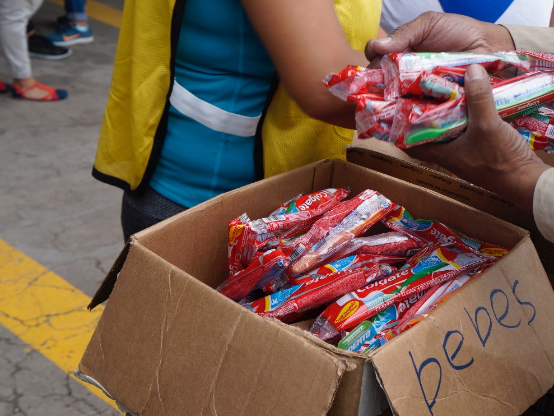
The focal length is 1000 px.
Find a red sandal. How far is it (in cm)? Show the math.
Position in the image: (37, 84)
Opposite edges: (12, 89), (66, 94)
Size in the image = sqrt((66 - 12)^2 + (94 - 89)^2) = 54 px
True size ≈ 17.4 cm
Depth = focal length * true size / size in the image = 1000 * 17.4 / 54 = 322.2 cm
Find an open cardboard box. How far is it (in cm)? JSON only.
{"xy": [294, 365], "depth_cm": 94.9}
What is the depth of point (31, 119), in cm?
296.7
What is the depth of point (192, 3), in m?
1.177
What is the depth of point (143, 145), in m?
1.258
